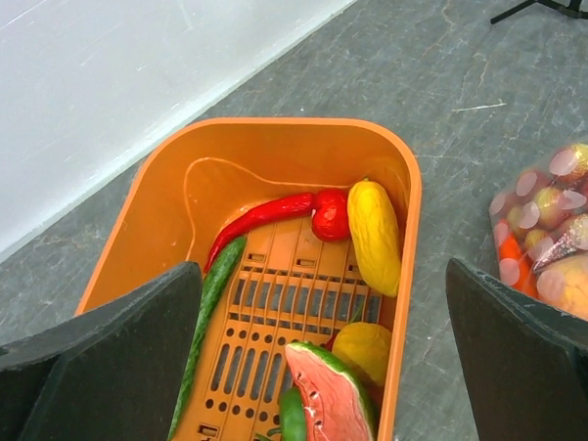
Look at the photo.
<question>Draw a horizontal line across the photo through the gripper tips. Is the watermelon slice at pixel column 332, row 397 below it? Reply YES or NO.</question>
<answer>YES</answer>
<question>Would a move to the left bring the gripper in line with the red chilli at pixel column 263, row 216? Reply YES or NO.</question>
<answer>YES</answer>
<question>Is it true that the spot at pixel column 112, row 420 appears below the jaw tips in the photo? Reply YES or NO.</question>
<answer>YES</answer>
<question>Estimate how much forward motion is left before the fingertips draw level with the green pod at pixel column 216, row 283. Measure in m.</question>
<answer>0.168</answer>
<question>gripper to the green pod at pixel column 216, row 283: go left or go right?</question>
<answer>left</answer>
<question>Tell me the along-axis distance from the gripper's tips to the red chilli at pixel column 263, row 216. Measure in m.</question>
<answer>0.243</answer>
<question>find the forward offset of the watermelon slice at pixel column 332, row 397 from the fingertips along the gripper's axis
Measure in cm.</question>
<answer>2.2</answer>
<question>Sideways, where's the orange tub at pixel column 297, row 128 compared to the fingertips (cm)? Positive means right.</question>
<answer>-2.5</answer>
